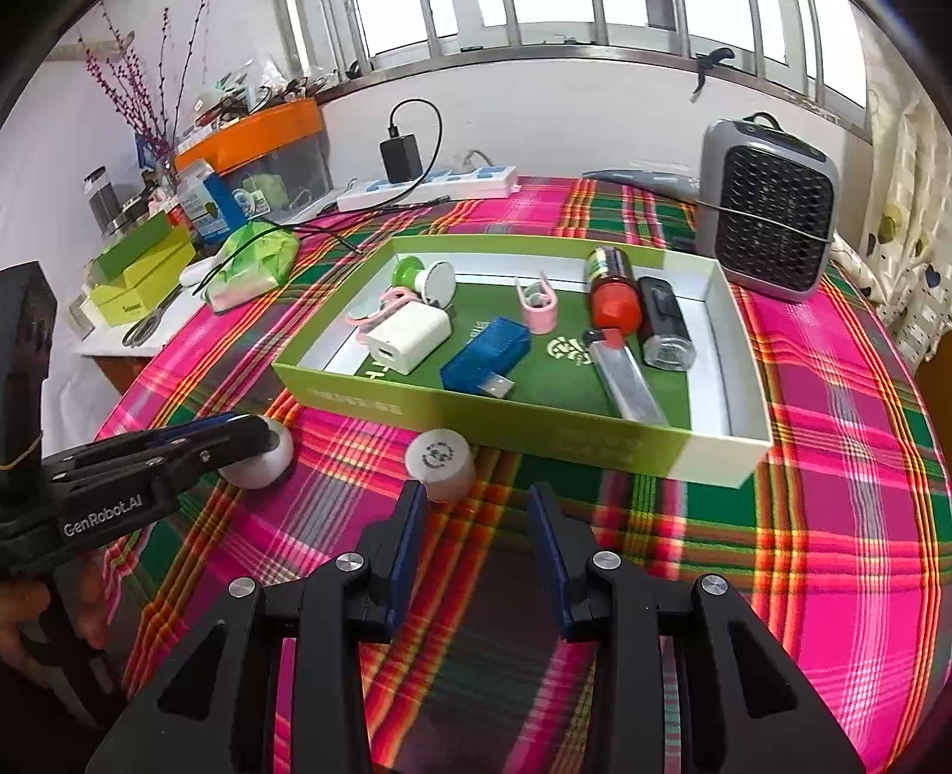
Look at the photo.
Suppose the photo fades out column by column, beginning on the right. Is the white round gadget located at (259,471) gone before the middle of the picture?
[A] no [B] yes
Answer:
A
Suppose the image is mirrored so that its left and right trade places. Is the white round gadget then on the right or left side?
[A] right [B] left
Answer:
A
